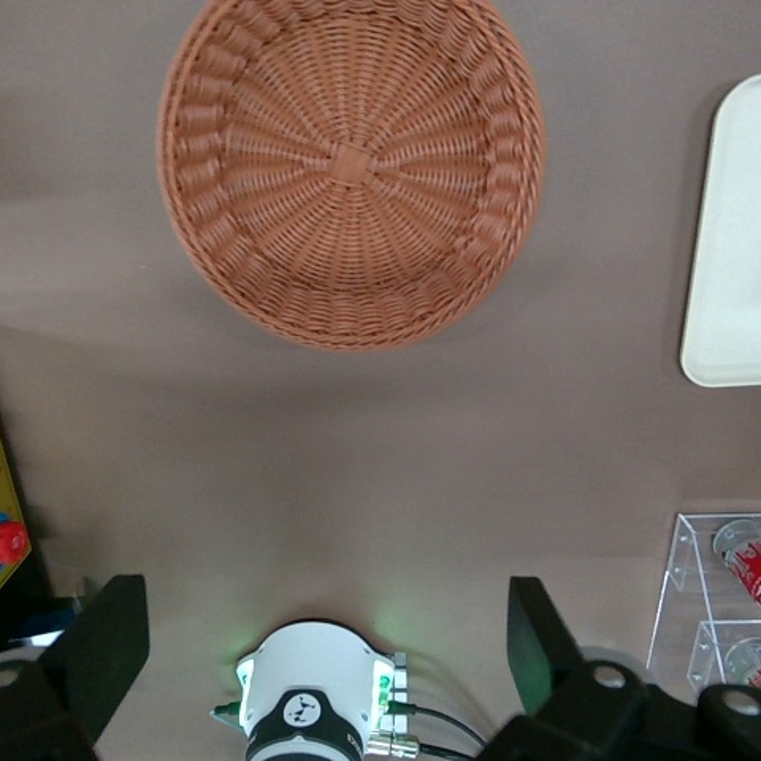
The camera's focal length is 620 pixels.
1. Given the gripper's current pointing direction, how far ahead of the fingertips is the basket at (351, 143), in centimetres? Digits only.
36.9
